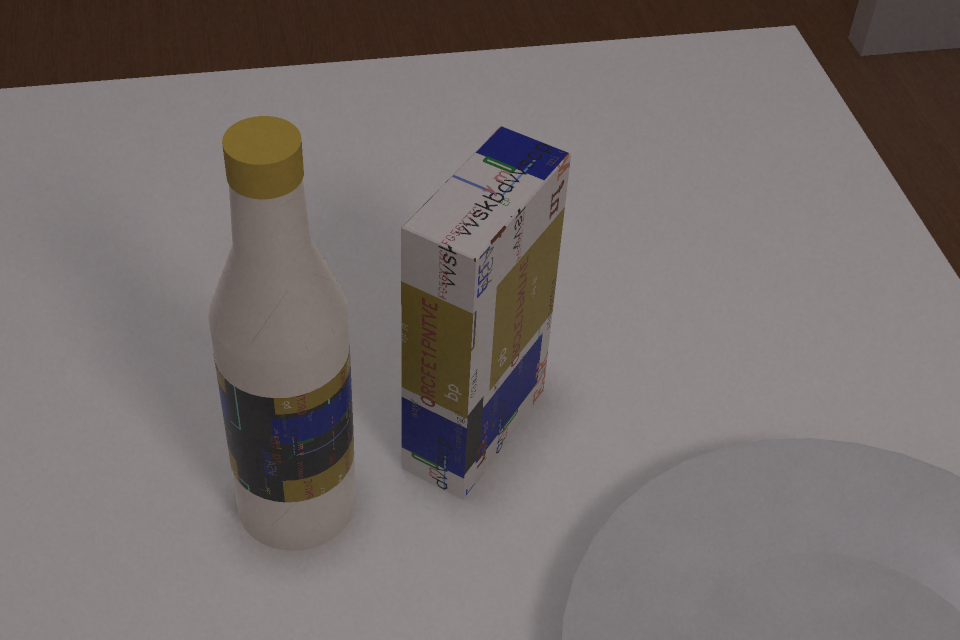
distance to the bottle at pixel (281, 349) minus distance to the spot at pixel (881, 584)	-9.7 cm
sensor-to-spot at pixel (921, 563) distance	64.5 cm
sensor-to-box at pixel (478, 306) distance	57.2 cm
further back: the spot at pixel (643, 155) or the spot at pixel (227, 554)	the spot at pixel (643, 155)
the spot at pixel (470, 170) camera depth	58.8 cm
